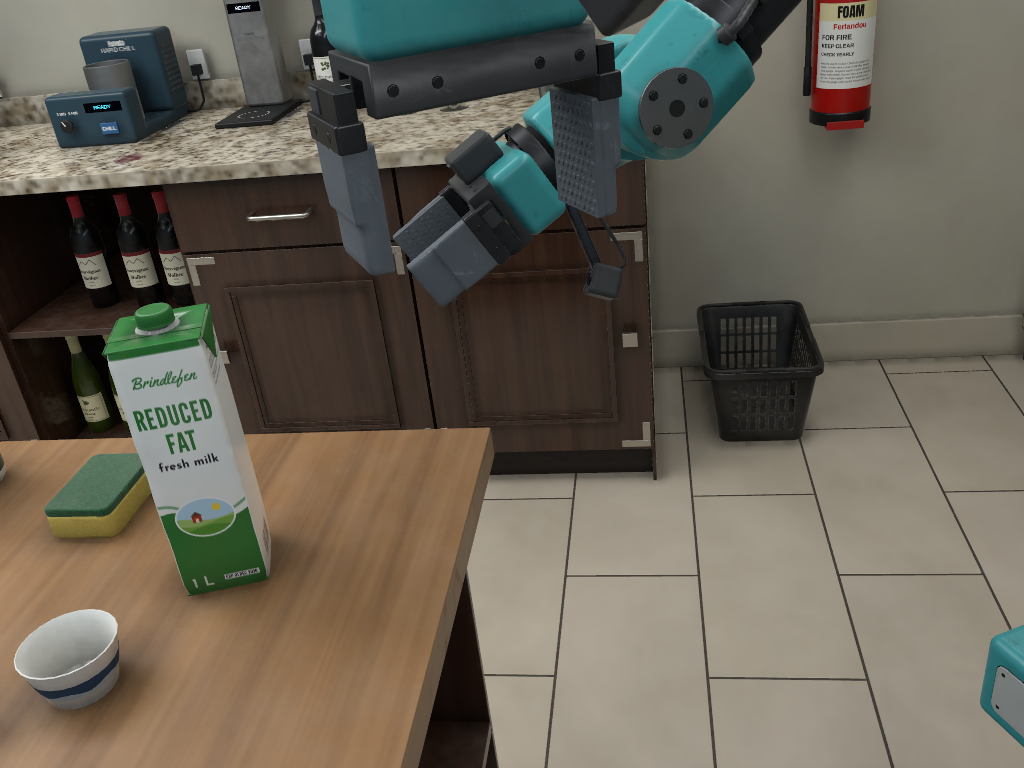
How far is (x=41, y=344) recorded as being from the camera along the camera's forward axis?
255.1cm

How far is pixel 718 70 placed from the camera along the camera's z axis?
0.593 m

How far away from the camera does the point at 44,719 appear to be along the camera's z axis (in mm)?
660

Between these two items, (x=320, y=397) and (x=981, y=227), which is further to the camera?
(x=981, y=227)

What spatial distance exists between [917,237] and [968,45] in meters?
0.519

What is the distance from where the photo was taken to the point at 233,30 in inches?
97.31

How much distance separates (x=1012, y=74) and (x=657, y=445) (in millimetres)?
1326

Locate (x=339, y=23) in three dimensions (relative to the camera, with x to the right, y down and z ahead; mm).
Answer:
(-64, -135, 351)

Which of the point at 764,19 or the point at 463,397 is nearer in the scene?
the point at 764,19

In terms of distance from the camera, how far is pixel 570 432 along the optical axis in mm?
2341

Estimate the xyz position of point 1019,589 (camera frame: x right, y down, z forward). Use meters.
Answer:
(1.043, 0.422, 1.927)

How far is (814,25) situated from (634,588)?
145.1cm

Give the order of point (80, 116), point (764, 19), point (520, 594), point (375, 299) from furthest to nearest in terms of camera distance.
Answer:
point (80, 116) → point (375, 299) → point (520, 594) → point (764, 19)

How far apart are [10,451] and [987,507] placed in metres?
2.020

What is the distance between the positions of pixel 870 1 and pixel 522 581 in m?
1.599

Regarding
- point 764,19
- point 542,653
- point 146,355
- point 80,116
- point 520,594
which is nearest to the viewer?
point 764,19

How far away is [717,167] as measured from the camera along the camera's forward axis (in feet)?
8.623

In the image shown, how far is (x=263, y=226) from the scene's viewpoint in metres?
2.171

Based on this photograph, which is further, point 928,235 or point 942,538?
point 928,235

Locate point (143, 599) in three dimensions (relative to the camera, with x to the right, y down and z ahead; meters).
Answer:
(-0.301, 0.176, 0.766)

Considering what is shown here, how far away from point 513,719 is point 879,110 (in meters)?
1.834

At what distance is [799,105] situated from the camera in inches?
99.34

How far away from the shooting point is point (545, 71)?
0.368 meters
